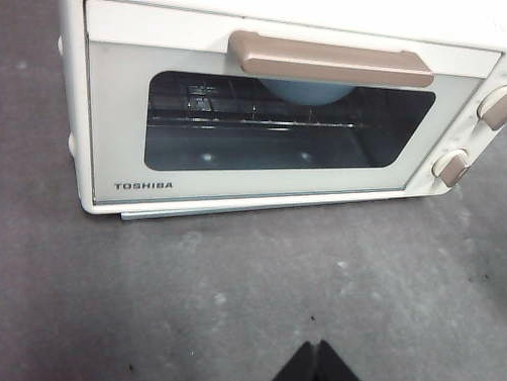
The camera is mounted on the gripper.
The distance separating the handle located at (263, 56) from the fingertips is 20 cm.
